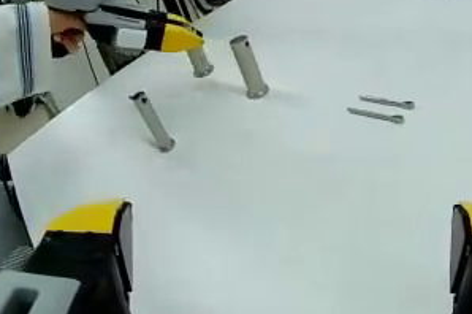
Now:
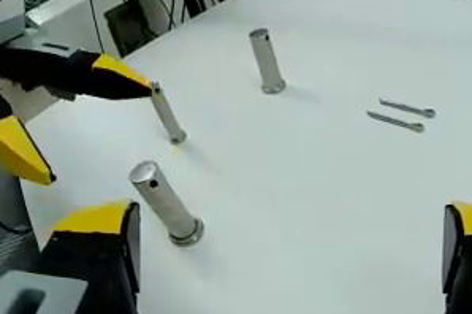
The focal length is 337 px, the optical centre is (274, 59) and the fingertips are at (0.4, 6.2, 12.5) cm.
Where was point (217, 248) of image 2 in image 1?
[207, 250]
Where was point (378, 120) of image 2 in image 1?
[359, 116]
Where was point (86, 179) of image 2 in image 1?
[77, 192]
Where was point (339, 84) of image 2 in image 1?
[322, 86]
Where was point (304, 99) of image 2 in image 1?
[288, 101]
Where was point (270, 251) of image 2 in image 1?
[257, 249]
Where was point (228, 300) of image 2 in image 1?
[219, 298]
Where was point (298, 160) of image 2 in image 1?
[282, 160]
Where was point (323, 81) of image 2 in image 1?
[306, 83]
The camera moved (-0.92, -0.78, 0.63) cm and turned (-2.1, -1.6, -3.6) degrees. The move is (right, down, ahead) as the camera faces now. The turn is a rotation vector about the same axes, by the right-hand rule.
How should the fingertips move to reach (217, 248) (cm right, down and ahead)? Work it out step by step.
Same point in image 1: (207, 250)
Lens distortion: large, but it mostly cancels out here
Corrected for the turn = (207, 250) rotated by (2.1, 1.6, 3.6) degrees = (207, 229)
Disparity in y = 229 − 248 = -19 px
Pixels from centre = 229 − 59 = 170 px
Depth = (focal length × move down − pixels from centre × move ahead) / disparity = (337 × (-0.78) − 170 × 0.63) / (-19) = (-262.86 − 107.1) / (-19) = -369.96 / (-19) = 19.5 cm
Right of the camera ≈ -3.8 cm
Down from the camera ≈ 12.4 cm
Offset = (right, down, depth) − fingertips = (-3.8, 12.4, 19.5) − (0.4, 6.2, 12.5) = (-4.2, 6.2, 7.0) cm
Between the fingers? no
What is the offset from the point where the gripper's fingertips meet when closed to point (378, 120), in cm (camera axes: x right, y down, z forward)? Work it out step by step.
Same point in image 1: (359, 116)
Lens distortion: too large to triangulate
Depth ≈ 26.5 cm
Right of the camera ≈ 8.6 cm
Down from the camera ≈ 5.0 cm
Offset = (right, down, depth) − fingertips = (8.6, 5.0, 26.5) − (0.4, 6.2, 12.5) = (8.2, -1.2, 14.0) cm
Between the fingers? no
